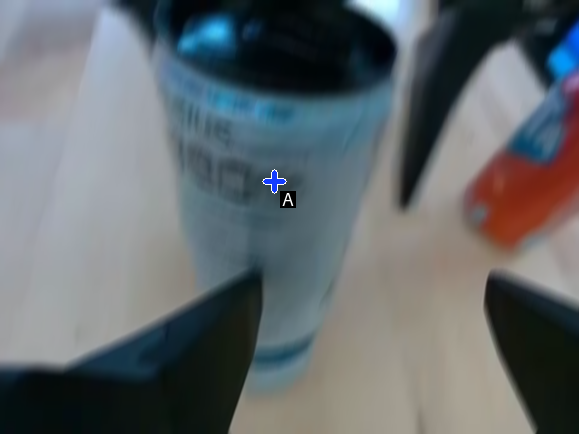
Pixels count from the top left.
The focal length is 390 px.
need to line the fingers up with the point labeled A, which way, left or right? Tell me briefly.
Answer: Compared with the jaws, the point labeled A is off to the left.
